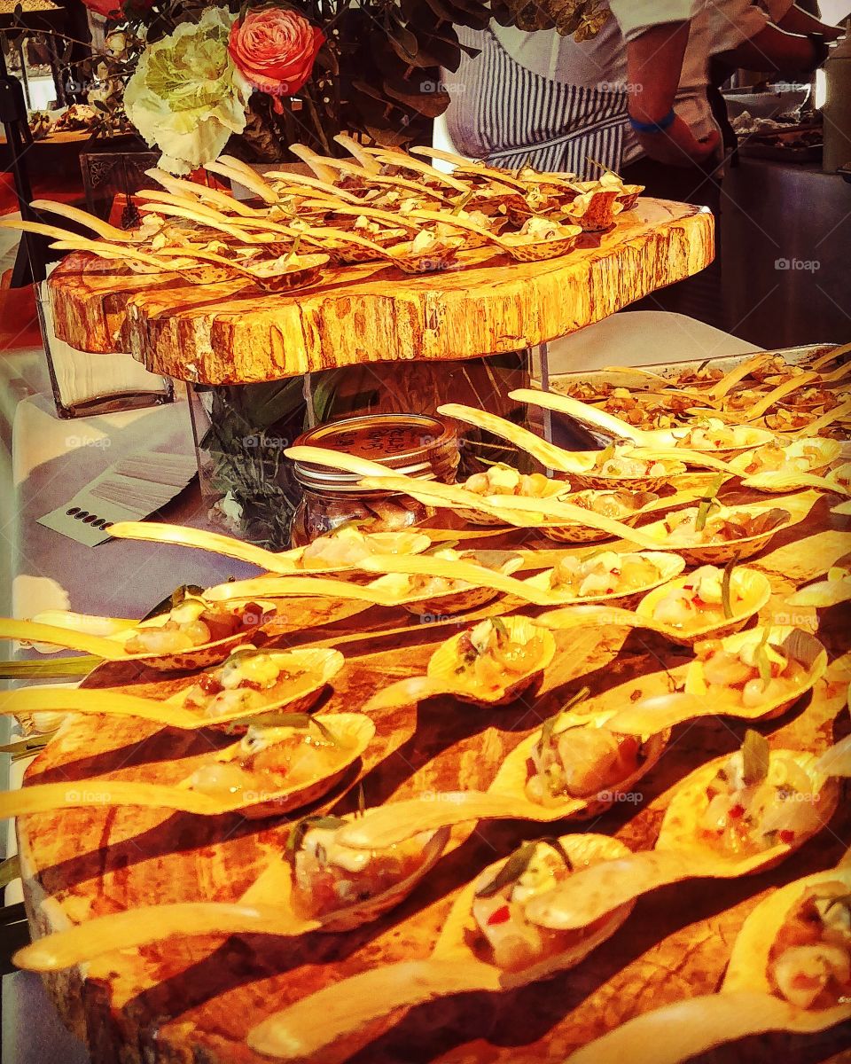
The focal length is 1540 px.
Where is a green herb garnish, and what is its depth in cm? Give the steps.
Pixel: (520, 866)
Endpoints: (475, 894), (559, 841)
Size in the image = sqrt((559 - 475)^2 + (894 - 841)^2) = 99 px
True size: about 2.7 cm
Depth = focal length * true size / size in the image = 1540 * 2.7 / 99 = 42.0 cm
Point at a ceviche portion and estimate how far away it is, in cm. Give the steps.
Pixel: (284, 756)
Endpoints: (186, 784), (373, 731)
Size in the image = sqrt((373 - 186)^2 + (784 - 731)^2) = 194 px
True size: about 6.0 cm
Depth = focal length * true size / size in the image = 1540 * 6.0 / 194 = 47.6 cm
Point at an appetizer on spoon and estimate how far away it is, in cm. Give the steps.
Pixel: (267, 903)
Endpoints: (15, 963), (442, 851)
Size in the image = sqrt((442 - 15)^2 + (963 - 851)^2) = 441 px
True size: about 12.3 cm
Depth = focal length * true size / size in the image = 1540 * 12.3 / 441 = 43.0 cm
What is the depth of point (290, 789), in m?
0.46
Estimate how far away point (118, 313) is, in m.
0.71
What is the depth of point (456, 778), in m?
0.48
